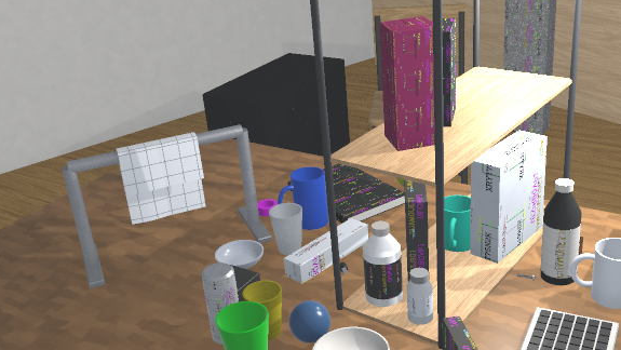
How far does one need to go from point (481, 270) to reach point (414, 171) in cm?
35.0

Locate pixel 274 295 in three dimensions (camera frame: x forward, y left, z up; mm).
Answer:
(1266, 60, -204)

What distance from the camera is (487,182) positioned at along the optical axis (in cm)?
133.4

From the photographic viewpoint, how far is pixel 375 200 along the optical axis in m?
1.632

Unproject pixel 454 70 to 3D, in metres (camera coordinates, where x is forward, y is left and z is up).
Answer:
(1.277, -0.245, 0.178)

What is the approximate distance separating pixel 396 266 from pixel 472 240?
212mm

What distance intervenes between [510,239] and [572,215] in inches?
6.35

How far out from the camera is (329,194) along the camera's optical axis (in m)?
1.216

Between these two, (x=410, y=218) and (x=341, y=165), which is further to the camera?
(x=341, y=165)

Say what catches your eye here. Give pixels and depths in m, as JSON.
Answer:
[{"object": "book", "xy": [361, 194], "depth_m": 1.661}, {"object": "cup", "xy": [247, 344], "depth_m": 1.143}, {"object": "bottle", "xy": [382, 267], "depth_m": 1.264}, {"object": "box", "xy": [407, 82], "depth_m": 1.145}]

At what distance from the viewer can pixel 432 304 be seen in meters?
1.240

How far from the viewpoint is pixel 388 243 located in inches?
49.65

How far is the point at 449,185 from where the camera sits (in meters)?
1.711

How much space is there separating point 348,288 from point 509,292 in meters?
0.286

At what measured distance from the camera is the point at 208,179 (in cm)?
185.2

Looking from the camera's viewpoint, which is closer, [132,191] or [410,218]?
[410,218]

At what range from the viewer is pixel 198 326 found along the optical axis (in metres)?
1.305
